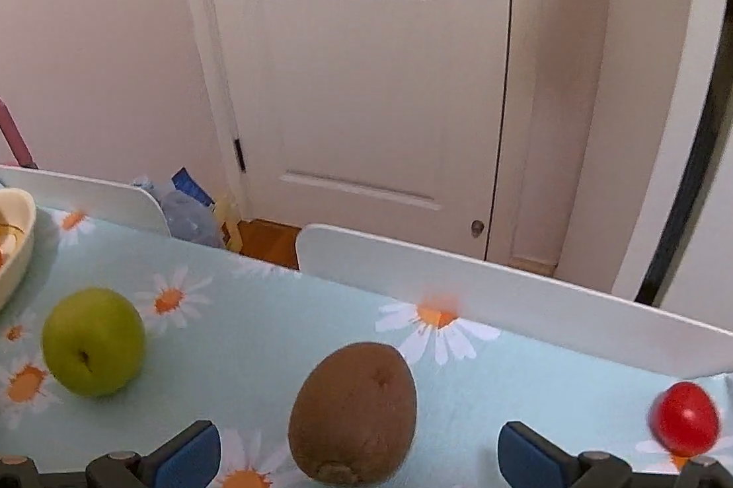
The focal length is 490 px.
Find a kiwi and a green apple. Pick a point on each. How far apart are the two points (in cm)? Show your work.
Kiwi: pixel (351, 428), depth ≈ 17.8 cm
Green apple: pixel (94, 341), depth ≈ 20.1 cm
Difference in the image plane ≈ 12.1 cm
Depth difference = 20.1 - 17.8 = 2.3 cm
Distance = sqrt(difference in the image plane^2 + depth difference^2) = sqrt(12.1^2 + 2.3^2) = 12.3 cm
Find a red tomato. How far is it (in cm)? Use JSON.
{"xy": [685, 422], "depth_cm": 17.7}
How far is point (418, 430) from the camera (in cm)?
20.9
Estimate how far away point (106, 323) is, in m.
0.20
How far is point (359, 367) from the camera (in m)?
0.20
